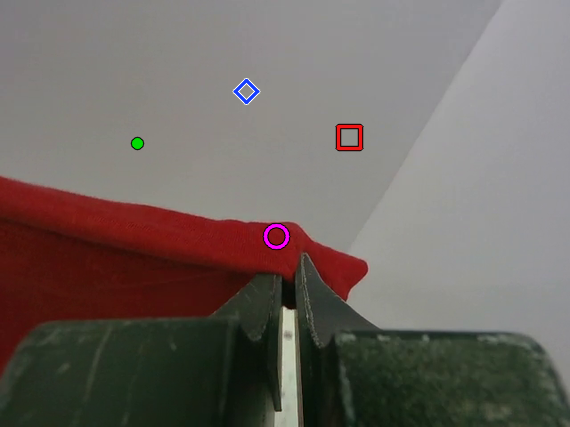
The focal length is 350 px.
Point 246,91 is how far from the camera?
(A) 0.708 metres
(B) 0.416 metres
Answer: (B)
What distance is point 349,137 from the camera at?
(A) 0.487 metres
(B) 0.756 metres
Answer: (A)
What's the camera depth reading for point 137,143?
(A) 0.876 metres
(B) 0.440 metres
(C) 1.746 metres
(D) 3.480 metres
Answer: (B)
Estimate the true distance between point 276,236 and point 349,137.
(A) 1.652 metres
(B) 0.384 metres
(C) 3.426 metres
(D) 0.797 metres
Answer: (B)
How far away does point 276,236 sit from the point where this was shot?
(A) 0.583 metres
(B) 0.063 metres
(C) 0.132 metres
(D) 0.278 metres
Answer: (C)
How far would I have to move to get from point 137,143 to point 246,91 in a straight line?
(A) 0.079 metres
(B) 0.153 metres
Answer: (B)
